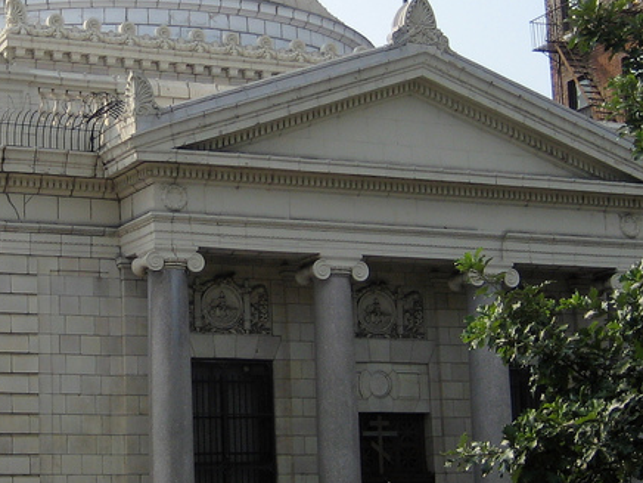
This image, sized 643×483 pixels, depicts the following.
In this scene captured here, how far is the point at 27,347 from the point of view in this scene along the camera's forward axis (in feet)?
82.2

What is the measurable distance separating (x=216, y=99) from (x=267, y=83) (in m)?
1.08

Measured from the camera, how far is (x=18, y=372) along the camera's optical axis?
2489cm

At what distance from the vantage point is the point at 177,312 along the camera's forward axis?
2515cm

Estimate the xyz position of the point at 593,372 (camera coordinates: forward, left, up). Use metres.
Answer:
(11.72, -2.07, -1.01)

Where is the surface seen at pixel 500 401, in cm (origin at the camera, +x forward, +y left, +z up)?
(2751, -322, -288)

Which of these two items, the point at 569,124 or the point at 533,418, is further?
the point at 569,124

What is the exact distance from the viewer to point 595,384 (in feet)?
38.3

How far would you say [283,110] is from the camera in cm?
2616

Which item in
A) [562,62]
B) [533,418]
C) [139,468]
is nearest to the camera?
[533,418]

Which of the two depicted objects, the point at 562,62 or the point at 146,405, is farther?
the point at 562,62

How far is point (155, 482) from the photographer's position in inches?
965

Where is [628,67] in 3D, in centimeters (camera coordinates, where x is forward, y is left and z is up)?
(1190, -237, 135)

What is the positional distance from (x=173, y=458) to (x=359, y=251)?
5.13m

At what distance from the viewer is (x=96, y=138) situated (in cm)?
2625

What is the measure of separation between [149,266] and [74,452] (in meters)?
3.38

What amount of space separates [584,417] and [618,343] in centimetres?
100

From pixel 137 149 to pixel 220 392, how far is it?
492 cm

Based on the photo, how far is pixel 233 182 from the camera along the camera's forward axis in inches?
1019

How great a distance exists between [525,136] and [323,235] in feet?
15.2

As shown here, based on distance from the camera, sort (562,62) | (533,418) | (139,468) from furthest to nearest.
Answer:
(562,62)
(139,468)
(533,418)

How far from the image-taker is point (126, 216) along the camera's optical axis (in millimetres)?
26179

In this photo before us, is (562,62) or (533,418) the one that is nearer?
(533,418)
